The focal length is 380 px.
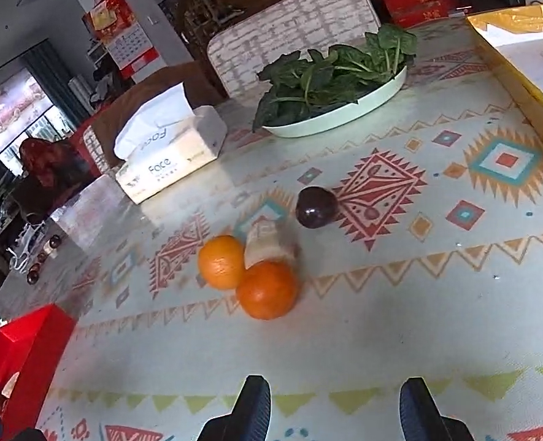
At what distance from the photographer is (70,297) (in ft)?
1.40

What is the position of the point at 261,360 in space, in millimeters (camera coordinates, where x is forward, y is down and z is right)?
(190, 74, -7)

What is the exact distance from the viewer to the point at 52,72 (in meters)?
5.74

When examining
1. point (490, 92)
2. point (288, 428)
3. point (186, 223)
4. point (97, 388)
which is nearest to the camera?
point (288, 428)

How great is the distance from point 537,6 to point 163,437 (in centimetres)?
52.6

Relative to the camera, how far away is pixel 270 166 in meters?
0.36

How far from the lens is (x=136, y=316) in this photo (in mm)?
294

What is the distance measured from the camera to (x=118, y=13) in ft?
7.34

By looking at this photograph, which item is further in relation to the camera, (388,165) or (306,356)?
(388,165)

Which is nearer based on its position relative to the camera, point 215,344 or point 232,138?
point 215,344

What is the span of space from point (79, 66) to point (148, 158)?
23.543 feet

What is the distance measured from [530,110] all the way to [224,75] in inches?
32.28

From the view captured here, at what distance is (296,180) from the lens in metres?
0.31

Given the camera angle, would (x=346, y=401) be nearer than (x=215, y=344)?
Yes

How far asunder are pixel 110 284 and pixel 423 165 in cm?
32.4

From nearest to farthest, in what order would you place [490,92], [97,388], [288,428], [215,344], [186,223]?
1. [288,428]
2. [215,344]
3. [97,388]
4. [490,92]
5. [186,223]

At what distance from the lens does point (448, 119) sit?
0.27m

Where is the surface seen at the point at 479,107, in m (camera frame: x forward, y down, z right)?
(0.266, -0.100, 0.163)

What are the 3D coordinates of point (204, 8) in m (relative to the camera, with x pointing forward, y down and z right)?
(3.398, -2.182, -0.751)

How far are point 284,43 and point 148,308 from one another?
752 millimetres

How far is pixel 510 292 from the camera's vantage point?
140mm

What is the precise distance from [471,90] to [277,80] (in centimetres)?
19.6

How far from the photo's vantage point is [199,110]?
1.562 ft
